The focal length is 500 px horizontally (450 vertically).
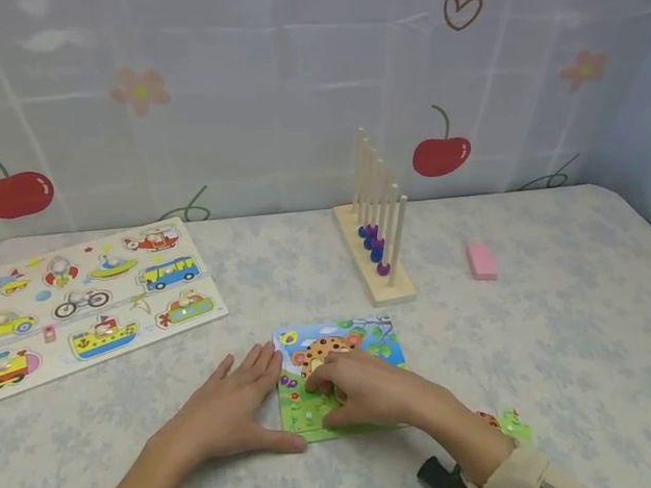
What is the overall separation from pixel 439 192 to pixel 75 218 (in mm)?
573

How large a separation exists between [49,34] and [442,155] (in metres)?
0.556

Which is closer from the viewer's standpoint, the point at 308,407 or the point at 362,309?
the point at 308,407

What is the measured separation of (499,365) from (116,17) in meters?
0.620

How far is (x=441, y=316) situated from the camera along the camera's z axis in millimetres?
637

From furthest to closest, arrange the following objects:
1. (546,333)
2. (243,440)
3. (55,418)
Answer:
1. (546,333)
2. (55,418)
3. (243,440)

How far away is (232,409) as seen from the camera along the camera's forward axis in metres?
0.489

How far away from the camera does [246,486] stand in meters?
0.495

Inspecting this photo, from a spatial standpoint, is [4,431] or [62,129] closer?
[4,431]

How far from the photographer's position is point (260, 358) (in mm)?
586

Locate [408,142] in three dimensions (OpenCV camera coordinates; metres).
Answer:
(0.125, -0.171, 0.733)

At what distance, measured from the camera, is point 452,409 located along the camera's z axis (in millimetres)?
442

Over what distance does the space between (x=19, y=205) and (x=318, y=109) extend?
44.3 centimetres

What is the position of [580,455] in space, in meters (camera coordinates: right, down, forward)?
(0.253, 0.231, 0.513)

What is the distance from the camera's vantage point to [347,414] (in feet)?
1.606

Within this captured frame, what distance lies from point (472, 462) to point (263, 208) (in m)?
0.485

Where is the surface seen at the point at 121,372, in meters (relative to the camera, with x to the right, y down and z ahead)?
(-0.229, 0.159, 0.583)

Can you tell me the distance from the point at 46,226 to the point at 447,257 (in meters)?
0.590

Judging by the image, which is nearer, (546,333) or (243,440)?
(243,440)

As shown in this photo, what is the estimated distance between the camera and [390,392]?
45.8 cm

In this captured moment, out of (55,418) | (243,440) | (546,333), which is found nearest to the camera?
(243,440)

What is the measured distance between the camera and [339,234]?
73.9 cm

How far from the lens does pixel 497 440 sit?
1.409 ft
